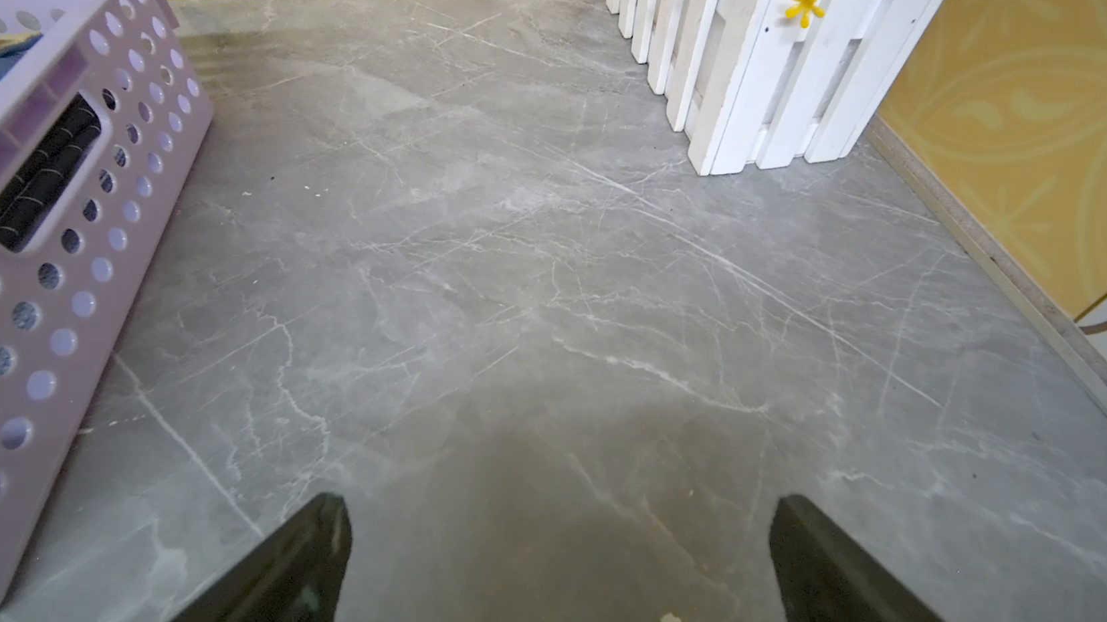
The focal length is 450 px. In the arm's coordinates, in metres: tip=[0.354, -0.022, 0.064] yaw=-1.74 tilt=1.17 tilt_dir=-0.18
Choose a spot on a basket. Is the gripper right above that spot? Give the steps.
Basket: at (36, 273)
Where the gripper would land: (543, 569)
Gap right in the image ~ -0.161 m
Gap up in the image ~ 0.065 m
Image right, in the arm's axes = (cos(yaw), sin(yaw)) = (cos(-1.74), sin(-1.74)) = (-0.168, -0.986)
Image up, in the arm's axes = (-sin(yaw), cos(yaw)) = (0.986, -0.168)
Move = gap right * image right + gap up * image up = -0.161 * (-0.168, -0.986) + 0.065 * (0.986, -0.168) = (0.091, 0.148) m
Goal = tip + move = (0.354, -0.022) + (0.091, 0.148) = (0.445, 0.126) m
Length of the move = sqrt(0.091**2 + 0.148**2) = 0.174 m
Lined up (within 0.02 m)? 0.174 >= 0.02, so no
